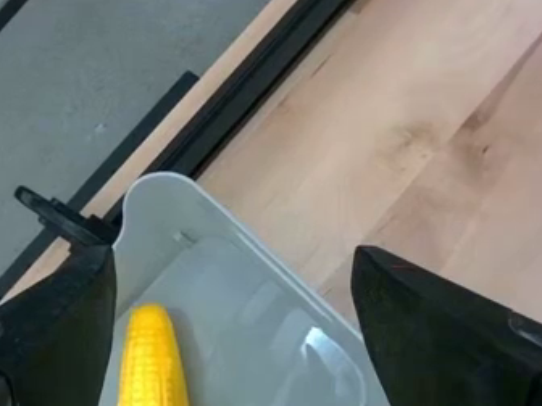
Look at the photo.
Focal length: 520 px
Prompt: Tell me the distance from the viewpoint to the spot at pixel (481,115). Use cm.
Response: 29 centimetres

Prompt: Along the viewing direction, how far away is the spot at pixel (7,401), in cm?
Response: 5 centimetres

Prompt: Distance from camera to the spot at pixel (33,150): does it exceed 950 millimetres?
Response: yep

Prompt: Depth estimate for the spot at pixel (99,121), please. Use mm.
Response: 1348 millimetres

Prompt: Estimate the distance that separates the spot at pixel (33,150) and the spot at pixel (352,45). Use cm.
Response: 127 centimetres

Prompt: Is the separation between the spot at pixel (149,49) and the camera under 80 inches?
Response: yep

